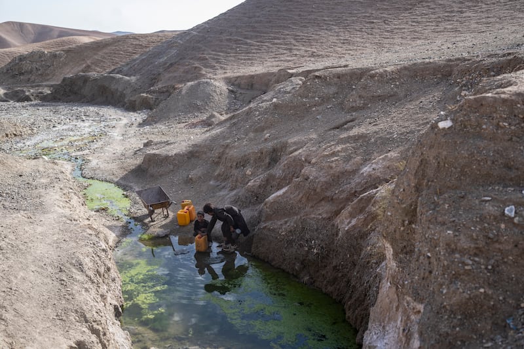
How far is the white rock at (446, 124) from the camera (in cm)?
532.4
